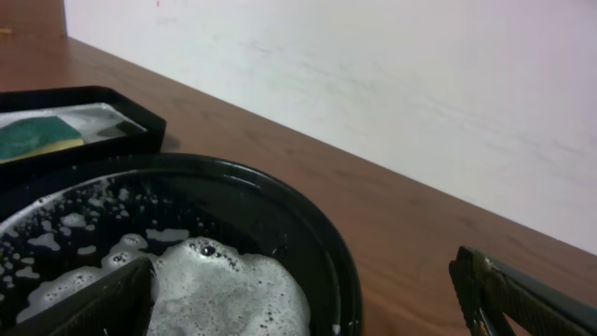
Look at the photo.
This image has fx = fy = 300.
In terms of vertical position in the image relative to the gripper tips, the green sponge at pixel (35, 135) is further up.
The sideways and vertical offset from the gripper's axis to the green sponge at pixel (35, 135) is 0.317 m left and 0.045 m down.
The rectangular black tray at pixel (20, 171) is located 0.349 m from the end effector's fingertips.
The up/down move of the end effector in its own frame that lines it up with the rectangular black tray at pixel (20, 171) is 0.059 m down.
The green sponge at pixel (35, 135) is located 0.420 m from the end effector's fingertips.
